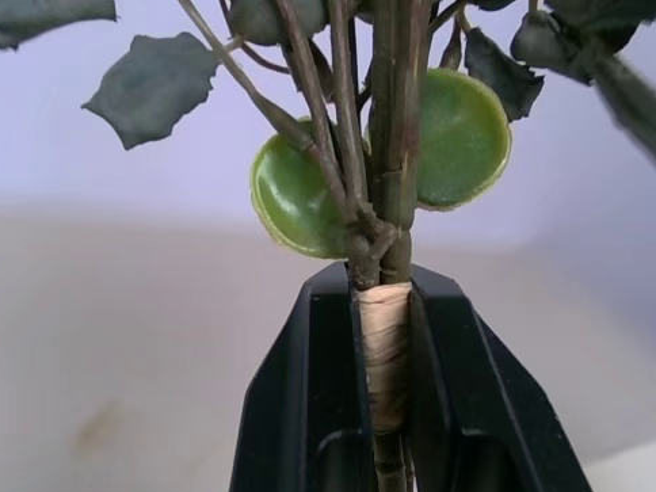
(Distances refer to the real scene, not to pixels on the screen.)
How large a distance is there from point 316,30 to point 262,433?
0.063m

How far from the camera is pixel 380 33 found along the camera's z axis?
85 millimetres

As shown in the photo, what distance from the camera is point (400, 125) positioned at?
0.275 feet

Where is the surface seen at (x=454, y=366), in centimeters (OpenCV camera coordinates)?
(1.6, 1.6, 7.0)

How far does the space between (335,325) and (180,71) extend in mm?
57

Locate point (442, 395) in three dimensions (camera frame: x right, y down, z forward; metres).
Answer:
(0.014, 0.019, 0.067)

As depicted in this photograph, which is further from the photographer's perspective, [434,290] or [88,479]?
[88,479]

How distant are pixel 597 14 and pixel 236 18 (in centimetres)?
6.3

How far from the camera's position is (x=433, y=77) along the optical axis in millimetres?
90

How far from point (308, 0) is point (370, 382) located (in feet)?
0.206

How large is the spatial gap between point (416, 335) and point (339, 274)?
1.7cm

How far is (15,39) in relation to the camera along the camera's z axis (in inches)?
3.44

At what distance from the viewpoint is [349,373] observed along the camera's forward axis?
6.9 centimetres

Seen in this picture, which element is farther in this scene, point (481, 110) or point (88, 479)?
point (88, 479)

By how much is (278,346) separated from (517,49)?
7.5 cm

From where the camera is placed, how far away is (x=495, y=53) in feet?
0.386

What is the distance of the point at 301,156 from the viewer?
9.1 cm

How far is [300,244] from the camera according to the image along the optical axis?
3.70 inches

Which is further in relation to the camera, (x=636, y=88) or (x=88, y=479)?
(x=88, y=479)

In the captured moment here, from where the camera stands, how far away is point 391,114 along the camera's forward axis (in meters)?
0.086

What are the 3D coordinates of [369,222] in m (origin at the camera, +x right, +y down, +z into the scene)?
(0.006, -0.004, 0.085)
